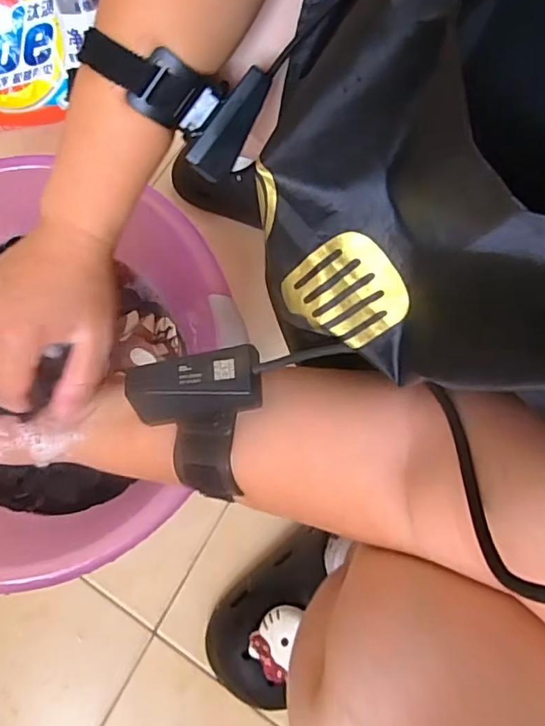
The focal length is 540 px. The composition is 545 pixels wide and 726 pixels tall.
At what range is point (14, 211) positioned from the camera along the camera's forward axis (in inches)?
21.37

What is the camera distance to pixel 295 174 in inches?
9.69

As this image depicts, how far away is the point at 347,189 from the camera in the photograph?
0.244m

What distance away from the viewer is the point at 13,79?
1.942ft

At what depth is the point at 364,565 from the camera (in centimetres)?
28.9

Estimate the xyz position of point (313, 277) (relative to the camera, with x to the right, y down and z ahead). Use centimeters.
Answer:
(1.6, -4.6, 25.7)

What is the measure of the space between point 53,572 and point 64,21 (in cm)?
59.4

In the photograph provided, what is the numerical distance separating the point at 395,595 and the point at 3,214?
1.694 ft

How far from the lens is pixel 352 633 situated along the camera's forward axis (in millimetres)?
264

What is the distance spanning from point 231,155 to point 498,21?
7.25 inches

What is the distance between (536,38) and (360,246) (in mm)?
112

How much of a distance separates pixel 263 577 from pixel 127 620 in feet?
0.512

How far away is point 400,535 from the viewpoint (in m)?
0.273

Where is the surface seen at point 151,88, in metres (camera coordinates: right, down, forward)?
(-0.067, -0.153, 0.265)

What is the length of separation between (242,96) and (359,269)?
0.134m

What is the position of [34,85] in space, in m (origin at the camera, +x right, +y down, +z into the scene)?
(-0.311, -0.366, 0.604)

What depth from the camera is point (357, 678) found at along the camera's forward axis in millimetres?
248

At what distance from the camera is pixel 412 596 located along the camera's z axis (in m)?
0.259
